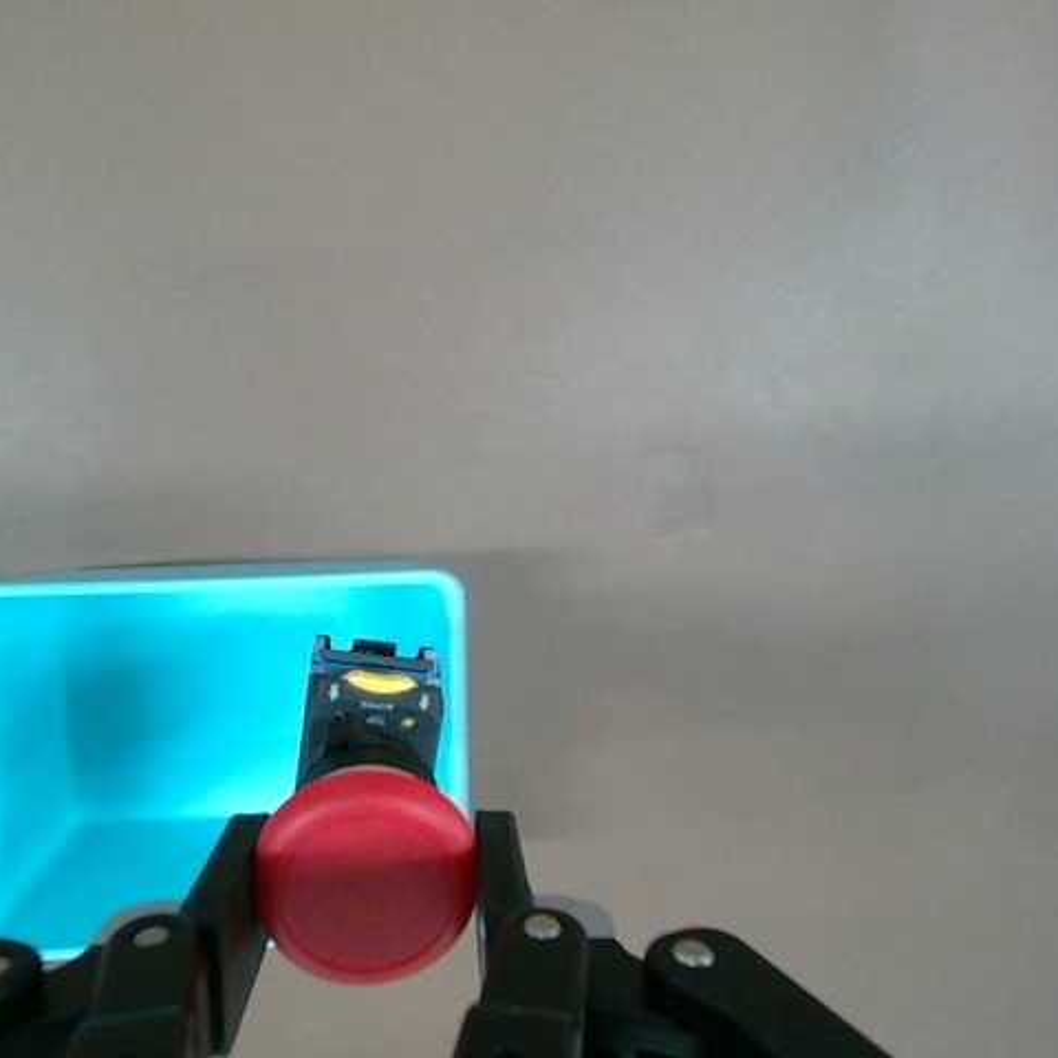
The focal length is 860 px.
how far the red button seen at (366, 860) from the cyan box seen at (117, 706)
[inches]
7.4
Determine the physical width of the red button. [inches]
1.4
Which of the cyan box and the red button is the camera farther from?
cyan box
